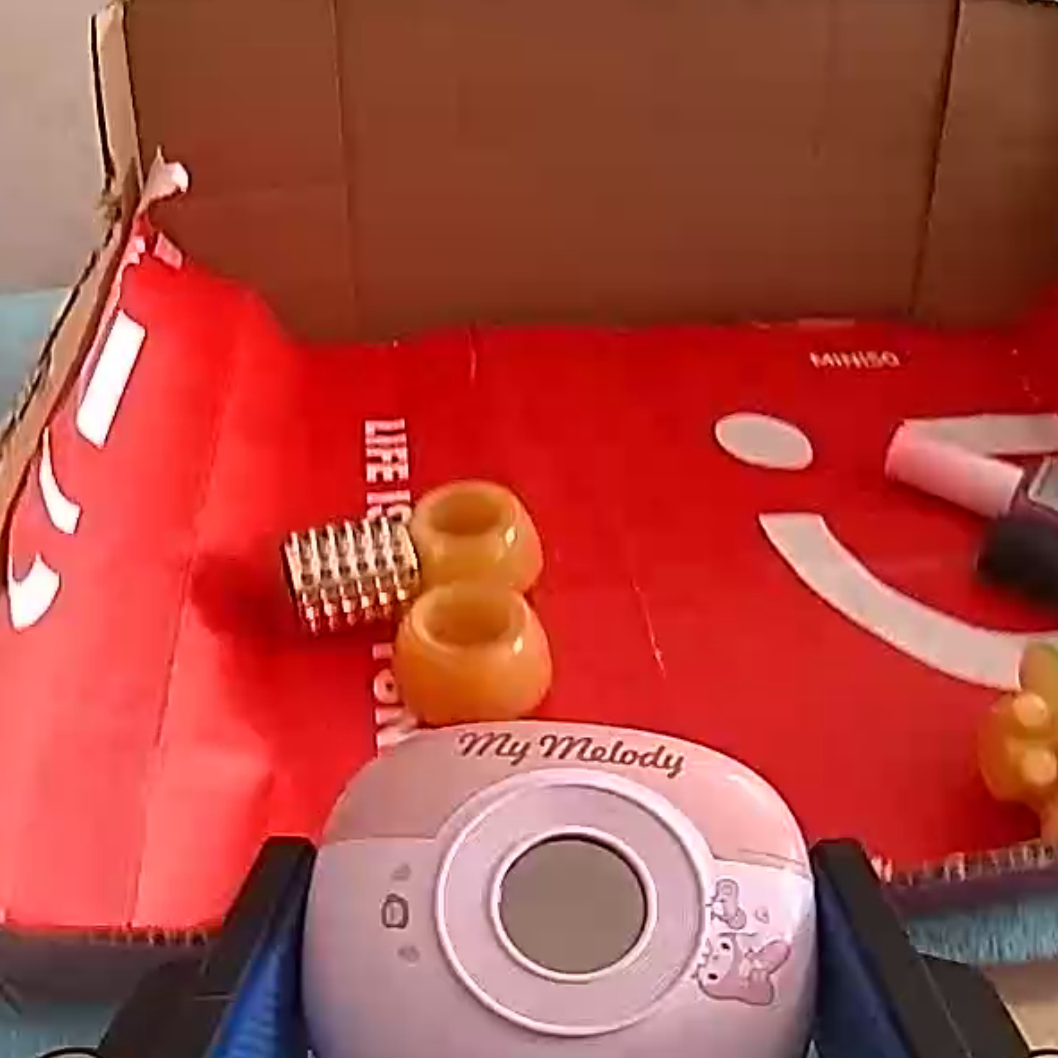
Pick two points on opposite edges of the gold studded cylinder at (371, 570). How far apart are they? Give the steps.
True size ≈ 3.2 cm
Opposite edges: (289, 590), (417, 559)
Size in pixels = √((417 - 289)² + (590 - 559)²) = 132 px
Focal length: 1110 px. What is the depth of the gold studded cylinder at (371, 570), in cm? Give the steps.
Depth = focal length × true size / size in pixels = 1110 × 3.2 / 132 = 26.9 cm
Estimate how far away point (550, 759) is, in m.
0.107
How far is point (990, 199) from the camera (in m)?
0.382
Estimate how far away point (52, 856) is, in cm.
18.5
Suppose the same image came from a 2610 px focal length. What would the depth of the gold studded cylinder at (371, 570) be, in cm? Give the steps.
Depth = focal length × true size / size in pixels = 2610 × 3.2 / 132 = 63.3 cm
